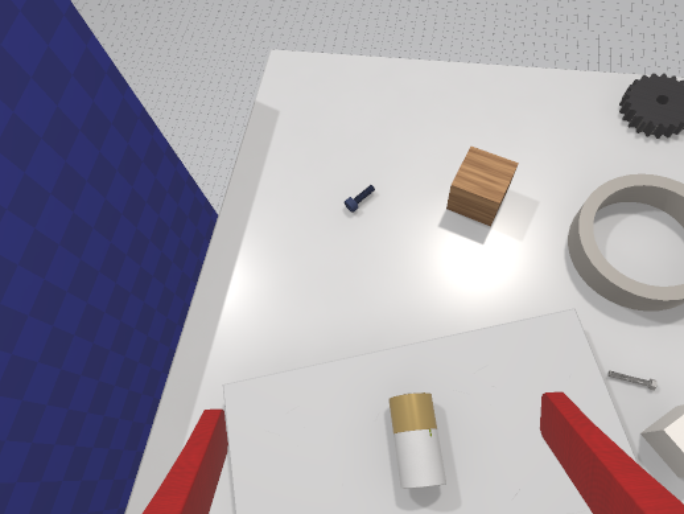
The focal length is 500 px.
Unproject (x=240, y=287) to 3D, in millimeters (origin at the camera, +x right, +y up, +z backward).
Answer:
(-78, -23, -384)

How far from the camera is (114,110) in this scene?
0.569 m

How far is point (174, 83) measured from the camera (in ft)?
5.469

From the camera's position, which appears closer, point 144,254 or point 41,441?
point 41,441

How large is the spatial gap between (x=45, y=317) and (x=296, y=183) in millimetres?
305

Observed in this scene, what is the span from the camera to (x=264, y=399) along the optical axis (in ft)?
1.066

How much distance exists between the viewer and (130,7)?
6.019 ft

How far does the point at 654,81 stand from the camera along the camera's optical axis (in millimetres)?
405

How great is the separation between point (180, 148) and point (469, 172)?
136.6cm

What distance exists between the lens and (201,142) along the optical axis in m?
1.562

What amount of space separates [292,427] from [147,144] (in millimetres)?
467

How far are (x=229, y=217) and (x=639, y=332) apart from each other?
31.2 centimetres

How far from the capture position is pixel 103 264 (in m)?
0.588

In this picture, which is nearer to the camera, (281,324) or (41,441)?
(281,324)

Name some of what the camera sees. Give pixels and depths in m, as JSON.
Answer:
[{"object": "battery", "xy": [416, 440], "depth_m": 0.283}, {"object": "box", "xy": [347, 465], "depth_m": 0.305}, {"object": "gear", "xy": [659, 106], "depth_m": 0.395}, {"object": "bolt", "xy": [634, 379], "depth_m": 0.327}]

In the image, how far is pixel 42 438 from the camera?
1.726 ft

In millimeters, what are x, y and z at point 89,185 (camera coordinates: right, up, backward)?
(-277, 78, -544)

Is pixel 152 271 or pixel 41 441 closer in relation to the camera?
pixel 41 441
